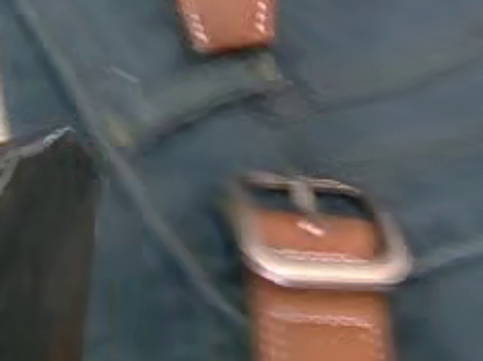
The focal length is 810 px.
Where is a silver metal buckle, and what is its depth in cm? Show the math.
Position in the image: (292, 269)
Endpoints: (234, 228), (401, 236)
Size in pixels = √((401 − 234)² + (236 − 228)²) = 167 px
Actual size ≈ 4.0 cm
Distance = focal length × actual size ÷ size in pixels = 810 × 4.0 ÷ 167 = 19.4 cm
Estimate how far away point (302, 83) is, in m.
0.251
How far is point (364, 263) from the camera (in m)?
0.183
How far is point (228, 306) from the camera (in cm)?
19.3
